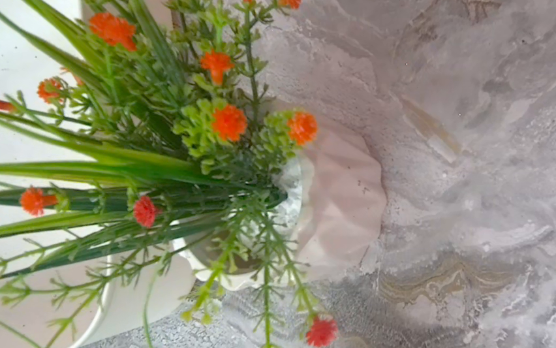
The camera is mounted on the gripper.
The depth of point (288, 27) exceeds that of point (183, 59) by thirteen centimetres.
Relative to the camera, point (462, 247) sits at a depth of twenty-three centimetres.
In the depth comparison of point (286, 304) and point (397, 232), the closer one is point (397, 232).
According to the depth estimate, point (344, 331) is twenty-six centimetres from the camera.
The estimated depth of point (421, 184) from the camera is twenty-four centimetres.
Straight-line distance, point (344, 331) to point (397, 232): seven centimetres.
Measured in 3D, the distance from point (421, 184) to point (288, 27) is thirteen centimetres.
